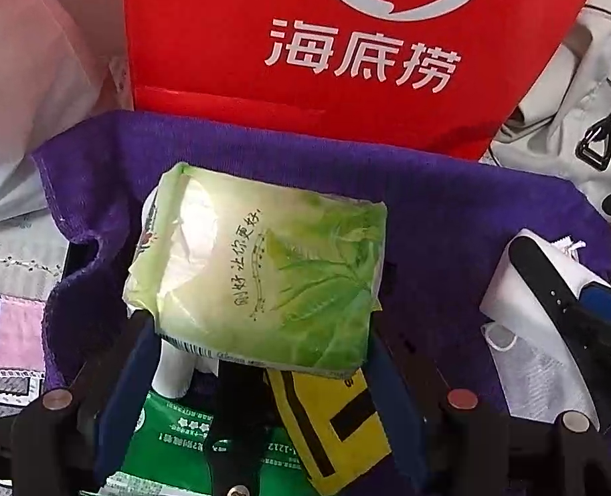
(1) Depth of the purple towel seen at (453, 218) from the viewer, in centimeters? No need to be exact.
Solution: Somewhere near 26 centimeters.
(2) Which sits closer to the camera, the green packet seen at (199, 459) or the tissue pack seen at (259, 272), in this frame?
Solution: The tissue pack, it seems.
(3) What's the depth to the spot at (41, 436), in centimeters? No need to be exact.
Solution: The camera is 6 centimeters from the spot at (41, 436).
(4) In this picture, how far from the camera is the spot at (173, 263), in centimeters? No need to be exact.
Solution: It's roughly 12 centimeters from the lens.
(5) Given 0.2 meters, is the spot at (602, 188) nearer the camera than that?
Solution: No
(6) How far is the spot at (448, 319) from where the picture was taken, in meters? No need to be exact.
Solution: Approximately 0.22 meters.
